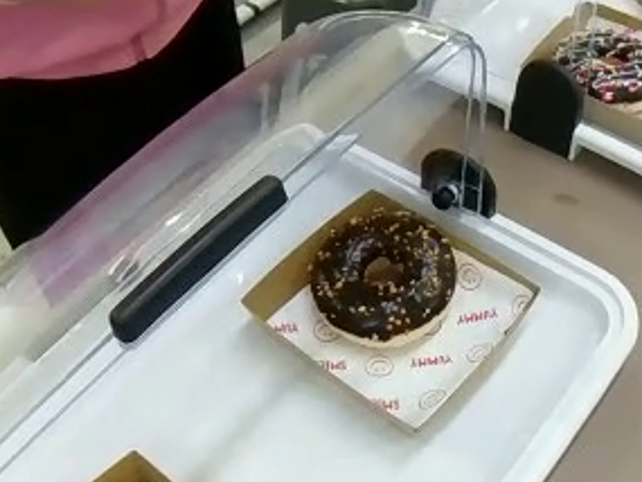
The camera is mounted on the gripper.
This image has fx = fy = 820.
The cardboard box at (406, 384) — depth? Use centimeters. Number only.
50.1
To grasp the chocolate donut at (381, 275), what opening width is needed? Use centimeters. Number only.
9.0
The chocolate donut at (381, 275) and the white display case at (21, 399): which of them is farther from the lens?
chocolate donut
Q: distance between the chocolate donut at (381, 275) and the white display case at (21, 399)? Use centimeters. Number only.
27.0
